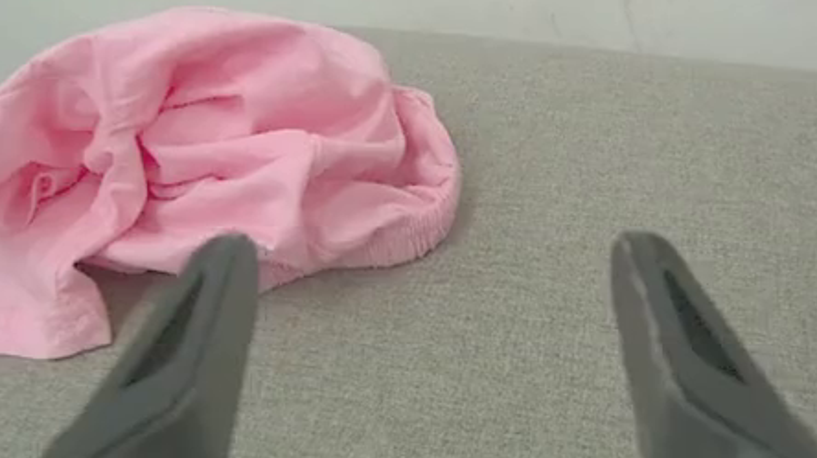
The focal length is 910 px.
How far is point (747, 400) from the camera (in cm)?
7.7
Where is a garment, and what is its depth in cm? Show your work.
Position in the image: (159, 171)
Opposite edges: (79, 35), (144, 270)
Apparent size = sqrt((144 - 79)^2 + (270 - 35)^2) = 244 px
True size ≈ 8.4 cm
Distance = focal length * true size / apparent size = 910 * 8.4 / 244 = 31.3 cm
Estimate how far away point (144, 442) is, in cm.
7.2
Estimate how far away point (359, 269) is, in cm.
34.2
